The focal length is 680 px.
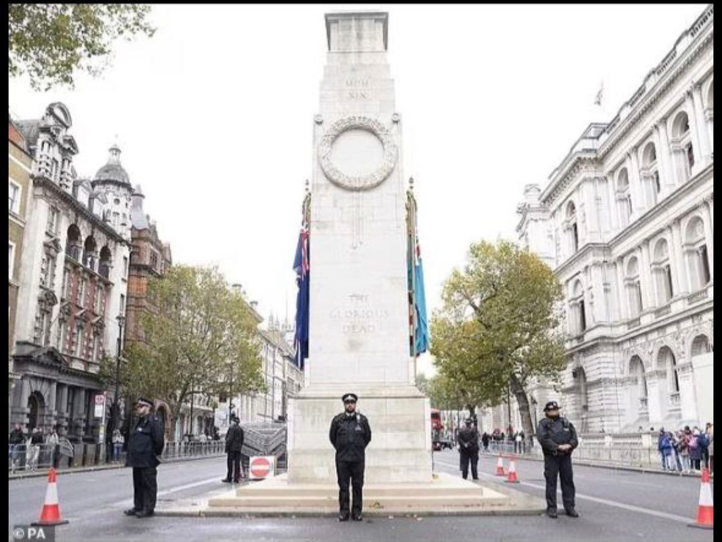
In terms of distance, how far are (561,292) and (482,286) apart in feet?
21.6

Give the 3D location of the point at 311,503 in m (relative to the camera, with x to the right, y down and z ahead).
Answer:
(-0.83, 3.87, 11.40)

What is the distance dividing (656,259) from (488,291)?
1145 centimetres

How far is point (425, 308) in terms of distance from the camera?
632 inches

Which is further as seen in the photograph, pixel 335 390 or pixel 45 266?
pixel 45 266

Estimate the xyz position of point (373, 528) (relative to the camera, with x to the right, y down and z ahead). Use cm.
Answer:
(17, 355, 945)

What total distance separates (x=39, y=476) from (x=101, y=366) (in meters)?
24.4

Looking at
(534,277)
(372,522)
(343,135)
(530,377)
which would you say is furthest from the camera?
(530,377)

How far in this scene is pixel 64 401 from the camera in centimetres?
4378

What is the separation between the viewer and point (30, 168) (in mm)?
40531

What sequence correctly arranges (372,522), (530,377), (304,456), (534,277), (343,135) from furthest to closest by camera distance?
(530,377) → (534,277) → (343,135) → (304,456) → (372,522)

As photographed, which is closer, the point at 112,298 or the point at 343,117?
the point at 343,117

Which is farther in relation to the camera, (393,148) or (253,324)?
(253,324)

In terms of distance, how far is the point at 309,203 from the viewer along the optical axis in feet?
52.5

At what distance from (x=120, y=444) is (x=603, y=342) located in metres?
34.5

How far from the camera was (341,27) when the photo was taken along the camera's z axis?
649 inches

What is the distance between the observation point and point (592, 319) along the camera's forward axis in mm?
54531

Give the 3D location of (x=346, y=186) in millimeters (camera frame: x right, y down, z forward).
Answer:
(-330, -1902, 15359)

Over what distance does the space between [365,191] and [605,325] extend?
41.2 metres

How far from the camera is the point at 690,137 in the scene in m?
41.5

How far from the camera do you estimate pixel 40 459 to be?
30.3 meters

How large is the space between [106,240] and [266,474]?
38.0 m

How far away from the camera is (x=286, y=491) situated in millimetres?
12039
